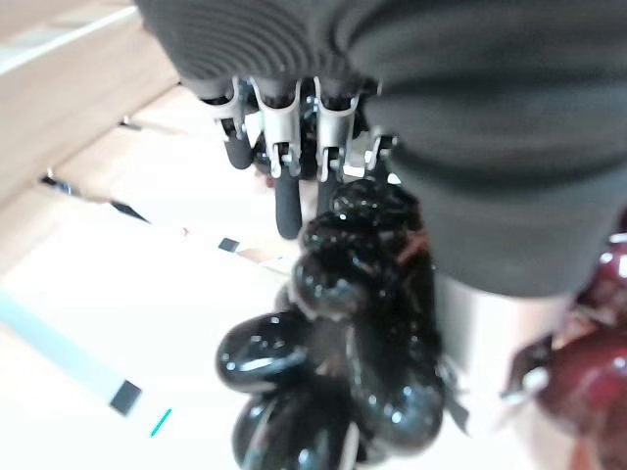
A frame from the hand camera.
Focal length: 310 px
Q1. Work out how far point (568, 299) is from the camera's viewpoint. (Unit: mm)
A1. 66 mm

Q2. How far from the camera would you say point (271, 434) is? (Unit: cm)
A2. 8.1 cm

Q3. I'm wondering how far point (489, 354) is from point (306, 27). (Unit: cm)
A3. 8.1 cm

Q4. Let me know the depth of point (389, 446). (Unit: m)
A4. 0.075 m

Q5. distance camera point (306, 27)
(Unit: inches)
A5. 2.2 in

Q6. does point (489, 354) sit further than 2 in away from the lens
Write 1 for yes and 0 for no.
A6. 1

